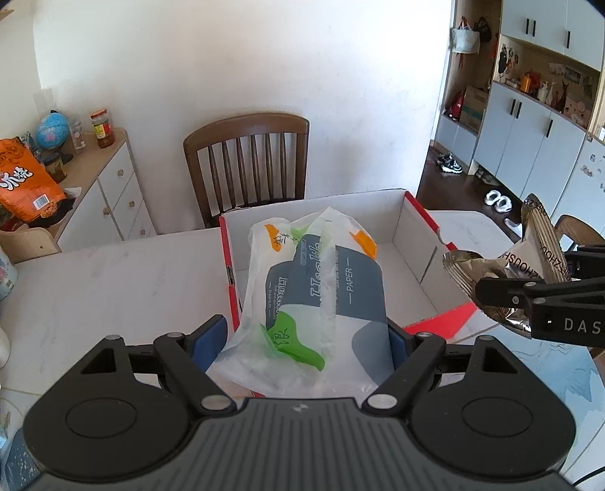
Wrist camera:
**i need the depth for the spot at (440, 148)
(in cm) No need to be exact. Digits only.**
261

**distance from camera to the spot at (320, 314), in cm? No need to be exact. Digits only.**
12

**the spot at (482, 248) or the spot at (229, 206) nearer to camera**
spot at (482, 248)

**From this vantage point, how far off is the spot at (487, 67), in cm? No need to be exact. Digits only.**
179

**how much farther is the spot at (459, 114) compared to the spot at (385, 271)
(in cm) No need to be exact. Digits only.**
178

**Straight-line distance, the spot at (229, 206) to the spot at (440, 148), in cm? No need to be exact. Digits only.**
252

